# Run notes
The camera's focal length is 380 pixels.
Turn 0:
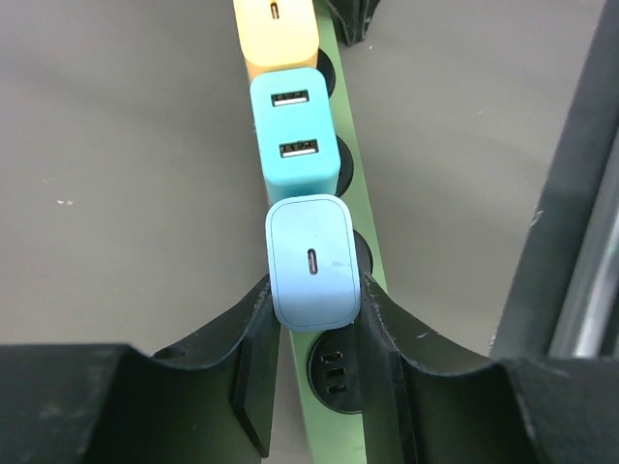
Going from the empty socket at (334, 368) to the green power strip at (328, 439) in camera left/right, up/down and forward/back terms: 2 mm to the left, 32 mm down and 2 mm forward.
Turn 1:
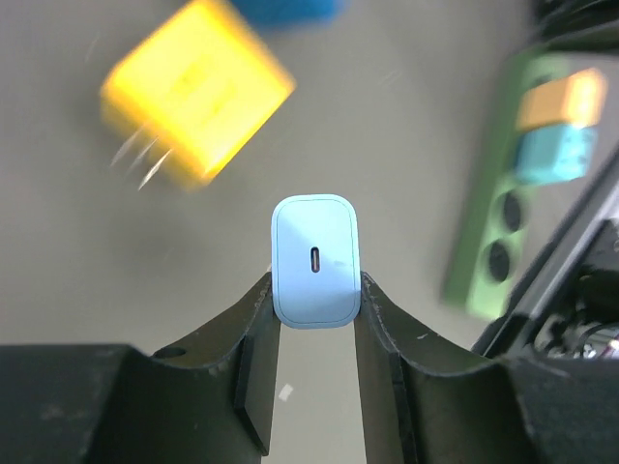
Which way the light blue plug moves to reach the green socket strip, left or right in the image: right.
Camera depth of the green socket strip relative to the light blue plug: farther.
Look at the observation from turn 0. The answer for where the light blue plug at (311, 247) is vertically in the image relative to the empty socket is up.
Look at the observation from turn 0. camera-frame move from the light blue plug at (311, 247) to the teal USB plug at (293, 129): 6 mm to the left, 39 mm up and 1 mm forward
